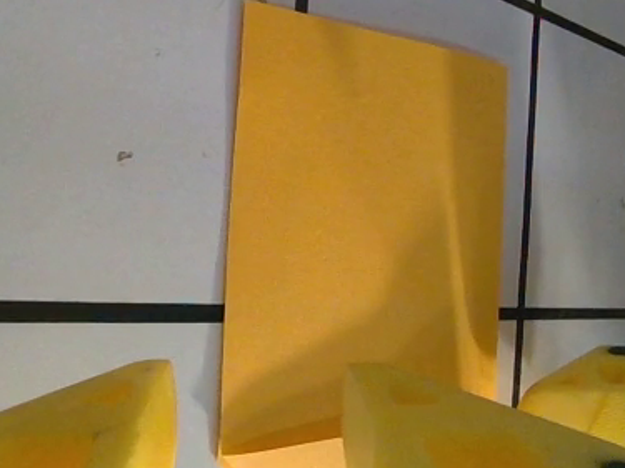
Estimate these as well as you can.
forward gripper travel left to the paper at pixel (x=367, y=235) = 3.0in.
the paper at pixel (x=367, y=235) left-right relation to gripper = Right.
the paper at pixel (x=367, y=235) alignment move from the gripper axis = Right: 1.2in, down: 0.9in.
